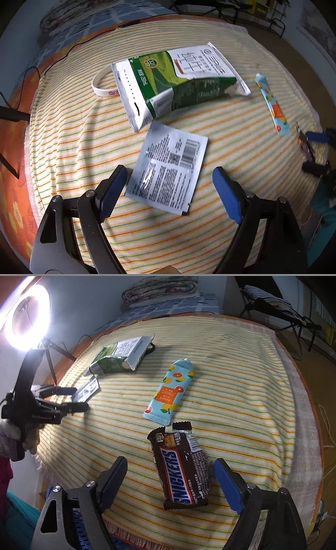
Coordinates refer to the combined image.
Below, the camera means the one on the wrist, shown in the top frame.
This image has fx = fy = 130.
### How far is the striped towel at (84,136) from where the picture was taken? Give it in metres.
0.121 m.

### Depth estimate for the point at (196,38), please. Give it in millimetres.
205 mm.

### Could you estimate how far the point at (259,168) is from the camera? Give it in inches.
4.6 in.

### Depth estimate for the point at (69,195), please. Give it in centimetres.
9.7 cm.

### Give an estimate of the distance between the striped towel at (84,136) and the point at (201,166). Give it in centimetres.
12.7 cm.

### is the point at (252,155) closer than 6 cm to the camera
No.

